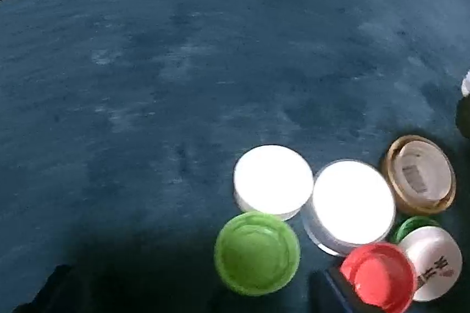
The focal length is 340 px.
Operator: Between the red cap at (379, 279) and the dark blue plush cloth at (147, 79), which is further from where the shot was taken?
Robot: the dark blue plush cloth
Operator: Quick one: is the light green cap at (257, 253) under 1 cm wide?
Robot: nope
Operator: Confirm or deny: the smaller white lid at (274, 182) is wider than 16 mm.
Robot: yep
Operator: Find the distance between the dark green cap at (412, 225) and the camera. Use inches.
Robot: about 4.6 in
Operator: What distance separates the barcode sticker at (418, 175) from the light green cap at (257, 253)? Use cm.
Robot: about 8.0 cm
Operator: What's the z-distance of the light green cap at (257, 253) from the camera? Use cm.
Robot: about 11.1 cm
